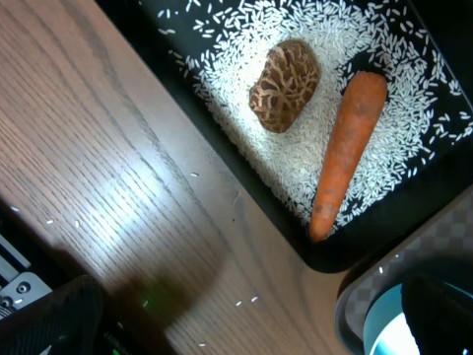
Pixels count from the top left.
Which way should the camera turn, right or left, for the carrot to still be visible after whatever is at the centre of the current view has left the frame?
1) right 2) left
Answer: 1
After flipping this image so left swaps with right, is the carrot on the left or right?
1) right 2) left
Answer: 2
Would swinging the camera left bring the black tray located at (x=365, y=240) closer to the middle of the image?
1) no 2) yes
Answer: 1
